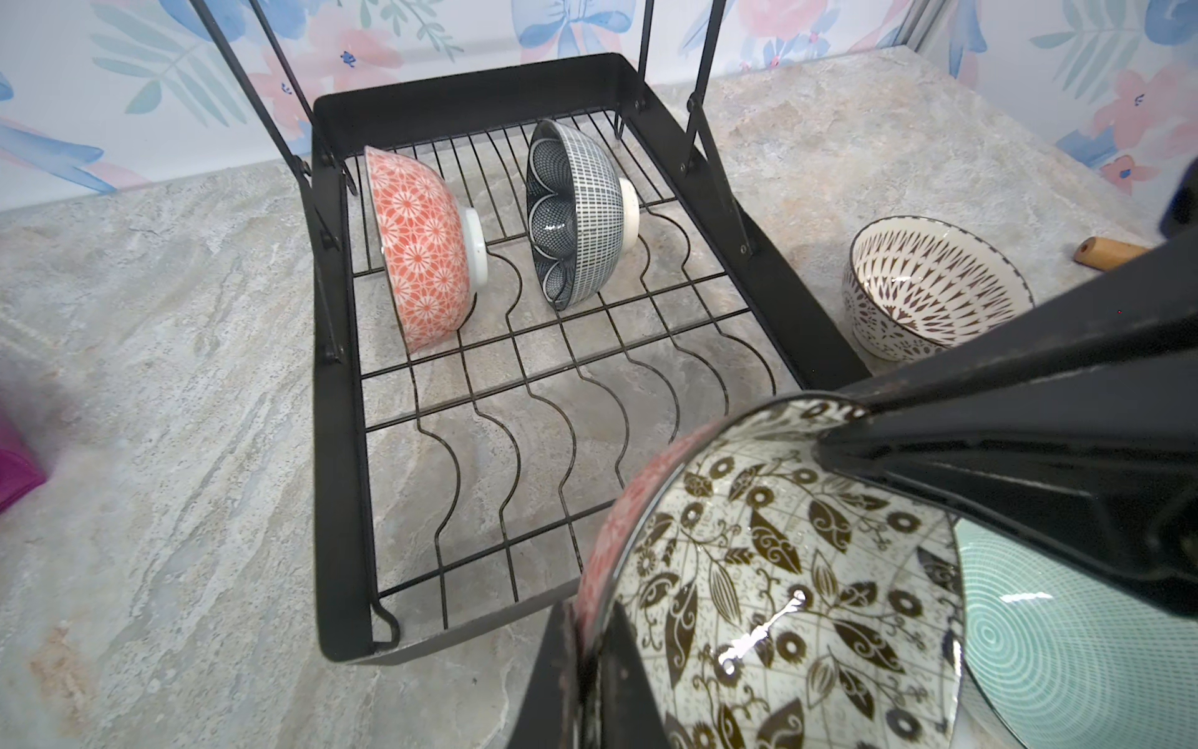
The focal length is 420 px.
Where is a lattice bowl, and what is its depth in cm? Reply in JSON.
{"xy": [933, 287], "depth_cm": 31.7}
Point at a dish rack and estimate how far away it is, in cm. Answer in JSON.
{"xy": [484, 440], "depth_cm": 27.2}
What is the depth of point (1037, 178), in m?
0.434
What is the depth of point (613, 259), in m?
0.266
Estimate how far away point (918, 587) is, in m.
0.128
